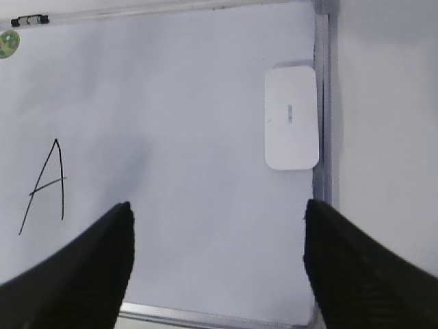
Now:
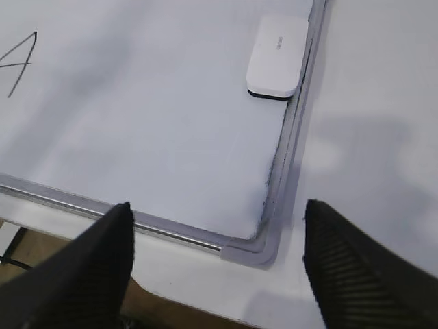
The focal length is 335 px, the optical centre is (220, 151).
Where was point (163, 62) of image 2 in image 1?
[181, 147]
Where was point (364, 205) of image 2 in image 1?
hidden
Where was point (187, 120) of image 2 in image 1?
[221, 212]
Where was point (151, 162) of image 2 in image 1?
[203, 264]
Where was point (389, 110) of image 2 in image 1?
[418, 153]
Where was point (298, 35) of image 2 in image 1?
[306, 96]
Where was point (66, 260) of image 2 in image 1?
on the gripper
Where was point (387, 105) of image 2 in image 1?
[414, 147]
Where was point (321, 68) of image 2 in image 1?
[339, 114]
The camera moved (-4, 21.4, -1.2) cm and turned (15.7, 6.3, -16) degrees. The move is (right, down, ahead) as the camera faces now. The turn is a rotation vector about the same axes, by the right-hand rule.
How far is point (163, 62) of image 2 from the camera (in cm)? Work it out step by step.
Match in image 1: (181, 147)
Lens distortion: small
Without the rotation = (181, 147) rotated by (-15.7, -6.3, 16) degrees = (131, 224)
Parallax in y = 224 − 62 = 162 px
Pixels from centre = 224 − 151 = 73 px
Depth = (focal length × move down − pixels from centre × move ahead) ÷ parallax = (335 × 21.4 − 73 × (-1.2)) ÷ 162 = (7169 − (-87.6)) ÷ 162 = 7256.6 ÷ 162 = 44.8 cm
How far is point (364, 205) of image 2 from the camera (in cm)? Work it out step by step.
Match in image 1: hidden, so can't triangulate
Depth ≈ 34.1 cm
